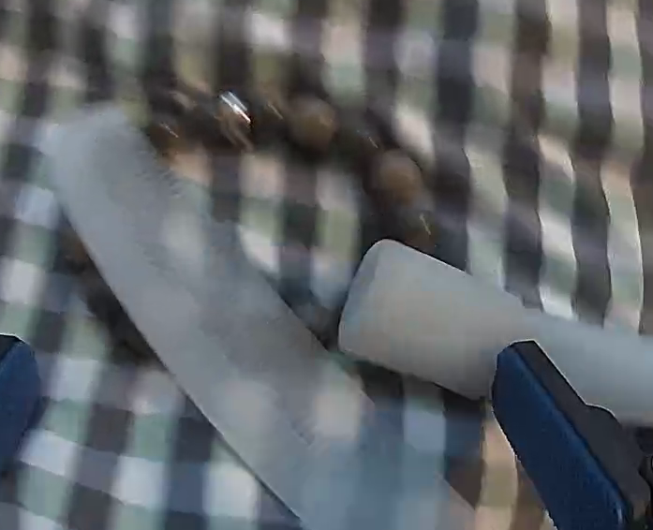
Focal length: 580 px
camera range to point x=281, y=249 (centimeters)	13.3
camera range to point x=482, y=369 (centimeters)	11.7
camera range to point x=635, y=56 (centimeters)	13.6
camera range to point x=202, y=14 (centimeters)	13.8
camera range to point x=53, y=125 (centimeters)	13.2
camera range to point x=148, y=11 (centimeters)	13.7
